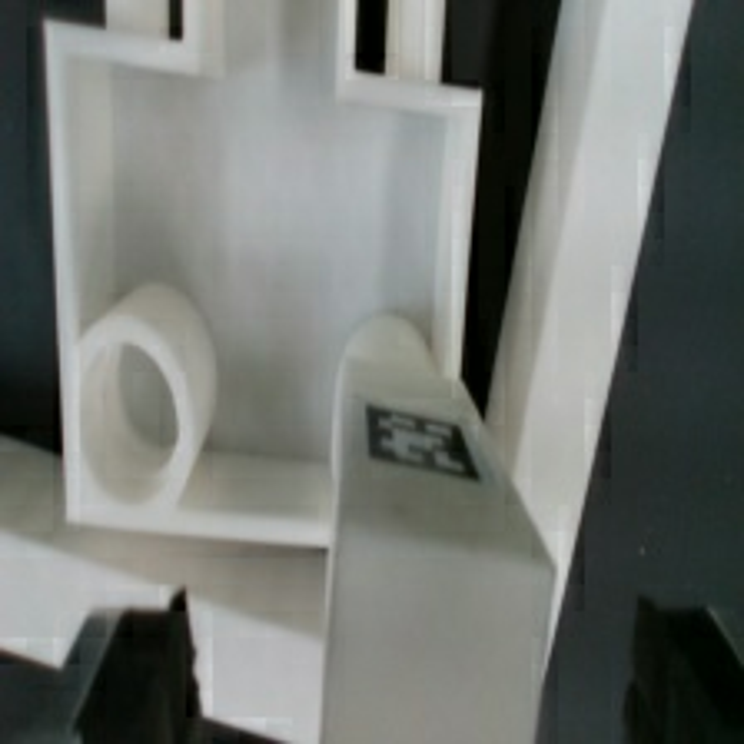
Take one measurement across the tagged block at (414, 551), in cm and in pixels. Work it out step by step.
Real span: about 2.9 cm
Opposite edges: (337, 547), (550, 559)
Apparent span = sqrt((550 - 337)^2 + (559 - 547)^2) = 213 px
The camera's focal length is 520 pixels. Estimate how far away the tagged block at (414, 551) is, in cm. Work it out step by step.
Depth = focal length * real span / apparent span = 520 * 2.9 / 213 = 7.1 cm
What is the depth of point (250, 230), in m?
0.155
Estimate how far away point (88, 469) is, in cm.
13.5
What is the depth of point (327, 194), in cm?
15.5
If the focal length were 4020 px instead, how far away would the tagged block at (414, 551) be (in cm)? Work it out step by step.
Depth = focal length * real span / apparent span = 4020 * 2.9 / 213 = 54.7 cm
